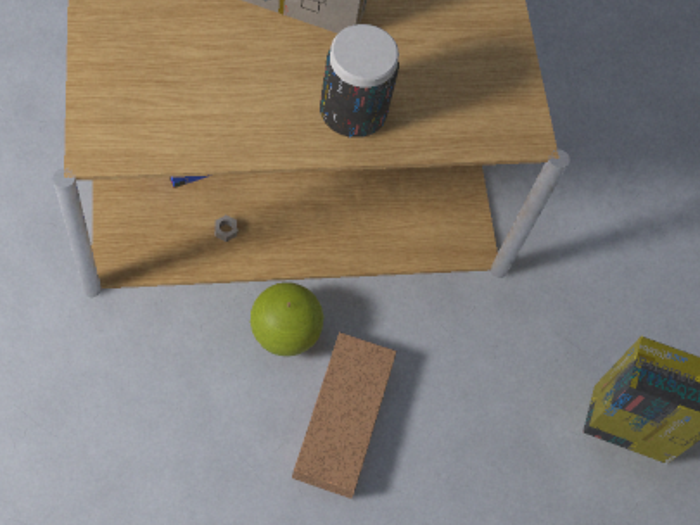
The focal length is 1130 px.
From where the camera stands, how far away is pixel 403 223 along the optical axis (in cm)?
137.4

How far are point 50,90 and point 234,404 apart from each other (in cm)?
47.4

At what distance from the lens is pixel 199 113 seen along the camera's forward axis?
3.610 ft

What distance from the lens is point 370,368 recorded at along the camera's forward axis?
4.148 feet

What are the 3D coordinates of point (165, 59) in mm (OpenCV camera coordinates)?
(-187, -205, 1122)

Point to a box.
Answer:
(344, 415)

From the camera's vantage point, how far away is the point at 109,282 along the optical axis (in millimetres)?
1303

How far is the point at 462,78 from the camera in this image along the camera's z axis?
1.15 m

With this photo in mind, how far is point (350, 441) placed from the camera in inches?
48.36

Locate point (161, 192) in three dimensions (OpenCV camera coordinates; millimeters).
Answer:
(-229, -85, 1357)

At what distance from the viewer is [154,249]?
1326 mm

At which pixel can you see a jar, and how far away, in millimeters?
[358, 80], 1013 millimeters

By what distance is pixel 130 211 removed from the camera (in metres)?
1.34
